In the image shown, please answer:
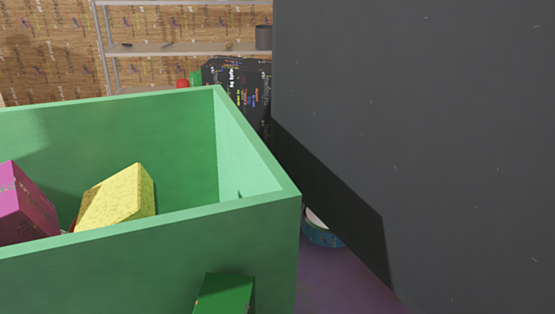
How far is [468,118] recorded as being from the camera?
25.4 centimetres

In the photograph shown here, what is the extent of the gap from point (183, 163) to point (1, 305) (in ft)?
0.990

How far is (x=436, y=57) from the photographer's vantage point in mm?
263

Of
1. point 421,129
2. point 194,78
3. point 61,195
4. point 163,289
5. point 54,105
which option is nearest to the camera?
point 421,129

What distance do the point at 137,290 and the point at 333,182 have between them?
0.203 metres

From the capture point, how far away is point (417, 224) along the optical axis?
31.4cm

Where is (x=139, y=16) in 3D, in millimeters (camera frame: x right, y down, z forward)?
(-862, -874, 2539)

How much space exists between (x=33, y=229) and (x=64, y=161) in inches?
5.97

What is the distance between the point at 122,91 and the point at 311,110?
1.772m

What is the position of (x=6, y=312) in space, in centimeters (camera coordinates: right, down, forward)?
(-18.3, 10.5, 27.6)

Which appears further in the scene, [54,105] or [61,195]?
[61,195]

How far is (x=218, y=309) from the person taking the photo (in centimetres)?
29.3

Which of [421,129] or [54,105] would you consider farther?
[54,105]

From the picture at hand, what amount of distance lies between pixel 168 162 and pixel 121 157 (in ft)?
0.195

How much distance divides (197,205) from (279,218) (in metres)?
0.295

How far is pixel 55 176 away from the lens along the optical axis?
1.635 feet

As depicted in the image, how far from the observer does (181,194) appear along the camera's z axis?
577mm

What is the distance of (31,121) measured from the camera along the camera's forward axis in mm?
458

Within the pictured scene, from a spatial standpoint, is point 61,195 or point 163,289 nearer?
point 163,289

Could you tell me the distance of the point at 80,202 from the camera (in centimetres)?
52.6

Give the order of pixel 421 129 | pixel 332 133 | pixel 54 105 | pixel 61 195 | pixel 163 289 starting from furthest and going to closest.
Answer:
pixel 61 195 → pixel 54 105 → pixel 332 133 → pixel 163 289 → pixel 421 129

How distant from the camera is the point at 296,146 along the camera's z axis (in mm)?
456

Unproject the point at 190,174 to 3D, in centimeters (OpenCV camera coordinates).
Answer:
(-12.1, 2.5, 56.7)
